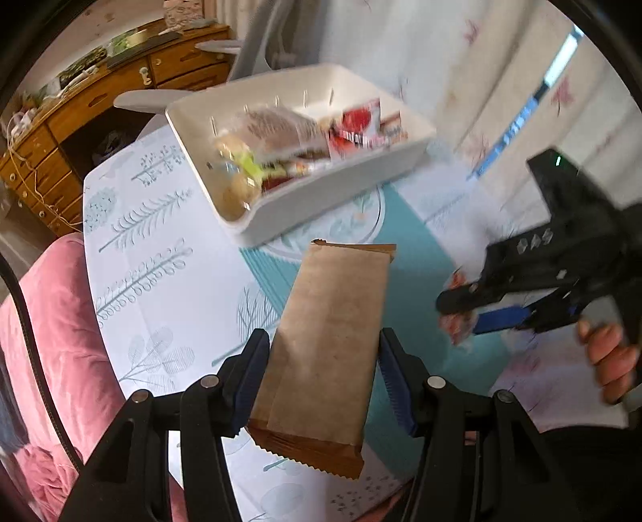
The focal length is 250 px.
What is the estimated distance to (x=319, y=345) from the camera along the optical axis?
0.108 meters

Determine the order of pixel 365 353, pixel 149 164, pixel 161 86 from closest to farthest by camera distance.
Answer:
pixel 365 353
pixel 149 164
pixel 161 86

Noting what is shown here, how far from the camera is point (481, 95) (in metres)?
0.280

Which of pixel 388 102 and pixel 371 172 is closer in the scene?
pixel 371 172

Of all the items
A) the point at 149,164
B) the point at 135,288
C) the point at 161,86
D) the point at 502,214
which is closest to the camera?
the point at 135,288

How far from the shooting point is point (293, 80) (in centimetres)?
33.0

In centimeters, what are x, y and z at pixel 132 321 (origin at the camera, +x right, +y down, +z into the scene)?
(-21.6, 5.6, 22.2)

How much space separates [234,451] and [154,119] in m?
0.995

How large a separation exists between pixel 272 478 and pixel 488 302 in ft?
0.829

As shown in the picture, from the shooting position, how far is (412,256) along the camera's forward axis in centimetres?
30.2

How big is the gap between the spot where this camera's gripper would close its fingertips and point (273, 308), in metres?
0.133

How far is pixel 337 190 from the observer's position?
265mm

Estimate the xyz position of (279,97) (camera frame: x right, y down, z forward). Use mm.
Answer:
(-70, -303, 349)

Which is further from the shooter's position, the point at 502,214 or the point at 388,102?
the point at 502,214

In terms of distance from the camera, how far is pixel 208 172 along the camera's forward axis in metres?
0.289

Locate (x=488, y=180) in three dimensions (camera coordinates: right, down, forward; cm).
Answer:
(33.7, -18.3, 38.6)

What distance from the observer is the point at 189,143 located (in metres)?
0.305

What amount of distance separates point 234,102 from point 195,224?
0.696ft

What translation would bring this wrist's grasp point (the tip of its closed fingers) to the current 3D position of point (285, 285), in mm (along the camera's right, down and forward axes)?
(-37, -21, 135)

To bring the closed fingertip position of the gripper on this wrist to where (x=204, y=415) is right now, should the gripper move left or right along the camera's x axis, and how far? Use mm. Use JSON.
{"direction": "left", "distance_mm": 33}

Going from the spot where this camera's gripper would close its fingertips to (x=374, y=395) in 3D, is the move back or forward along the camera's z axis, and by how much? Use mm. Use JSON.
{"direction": "forward", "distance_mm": 102}

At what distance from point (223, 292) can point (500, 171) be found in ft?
1.661

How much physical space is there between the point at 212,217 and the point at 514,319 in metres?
0.342

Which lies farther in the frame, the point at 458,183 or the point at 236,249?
the point at 458,183

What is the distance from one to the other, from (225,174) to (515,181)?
49.6 cm

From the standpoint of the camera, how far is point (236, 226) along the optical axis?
0.685ft

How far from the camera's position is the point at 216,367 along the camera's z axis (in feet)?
0.729
